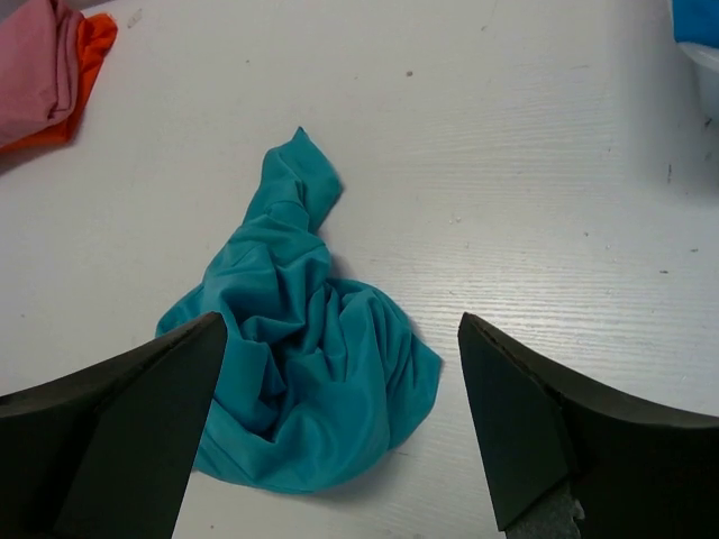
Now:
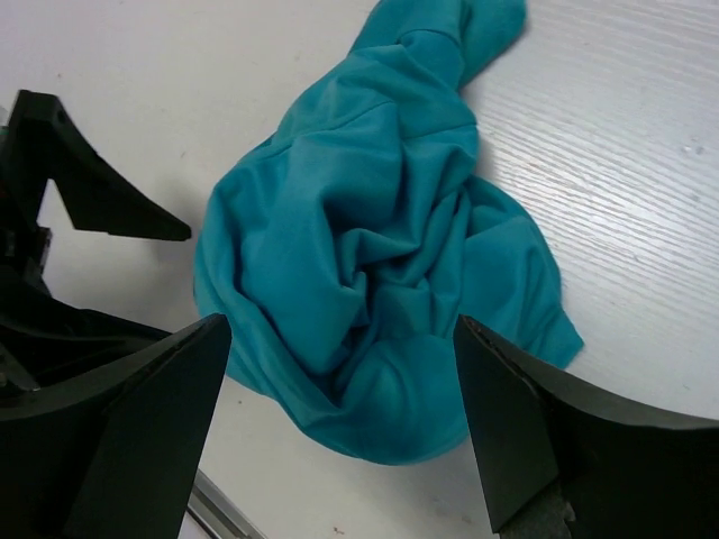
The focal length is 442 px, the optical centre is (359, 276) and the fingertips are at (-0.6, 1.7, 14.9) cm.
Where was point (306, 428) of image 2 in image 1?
[255, 480]
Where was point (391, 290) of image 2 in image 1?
[295, 359]
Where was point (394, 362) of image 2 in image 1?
[312, 412]
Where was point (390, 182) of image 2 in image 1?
[270, 285]
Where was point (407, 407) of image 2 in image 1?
[329, 440]
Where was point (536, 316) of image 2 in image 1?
[396, 345]
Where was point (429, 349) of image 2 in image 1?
[333, 392]
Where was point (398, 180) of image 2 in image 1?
[276, 284]
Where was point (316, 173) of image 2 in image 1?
[218, 287]
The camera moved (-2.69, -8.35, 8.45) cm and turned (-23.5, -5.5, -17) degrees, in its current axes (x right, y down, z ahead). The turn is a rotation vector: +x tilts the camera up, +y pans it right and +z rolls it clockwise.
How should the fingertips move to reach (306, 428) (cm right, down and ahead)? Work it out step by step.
In image 1: (255, 480)
Lens distortion: small
Without the rotation = (255, 480) rotated by (23.5, 5.5, 17) degrees = (281, 258)
Shift in y = 258 − 428 = -170 px
Pixels from centre = 258 − 276 = -18 px
Depth = (focal length × move down − pixels from centre × move ahead) ÷ shift = (442 × (-8.35) − (-18) × 8.45) ÷ (-170) = (-3690.7 − (-152.1)) ÷ (-170) = -3538.6 ÷ (-170) = 20.8 cm
Right of the camera = (x − centre x) × depth ÷ focal length = (306 − 359) × 20.8 ÷ 442 = -2.5 cm
Down from the camera = (y − centre y) × depth ÷ focal length = (428 − 276) × 20.8 ÷ 442 = 7.2 cm
From the fingertips = (right, down, depth) − fingertips = (-2.5, 7.2, 20.8) − (-0.6, 1.7, 14.9) = (-1.9, 5.5, 5.9) cm
Would the fingertips close on that exact spot? no
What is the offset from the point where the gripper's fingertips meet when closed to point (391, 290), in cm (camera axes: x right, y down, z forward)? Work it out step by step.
In image 1: (295, 359)
Lens distortion: small
Without the rotation = (295, 359) rotated by (23.5, 5.5, 17) degrees = (343, 161)
Shift in y = 161 − 290 = -129 px
Pixels from centre = 161 − 276 = -115 px
Depth = (focal length × move down − pixels from centre × move ahead) ÷ shift = (442 × (-8.35) − (-115) × 8.45) ÷ (-129) = (-3690.7 − (-971.75)) ÷ (-129) = -2718.95 ÷ (-129) = 21.1 cm
Right of the camera = (x − centre x) × depth ÷ focal length = (391 − 359) × 21.1 ÷ 442 = 1.5 cm
Down from the camera = (y − centre y) × depth ÷ focal length = (290 − 276) × 21.1 ÷ 442 = 0.7 cm
From the fingertips = (right, down, depth) − fingertips = (1.5, 0.7, 21.1) − (-0.6, 1.7, 14.9) = (2.1, -1.0, 6.2) cm
Would the fingertips close on that exact spot? no
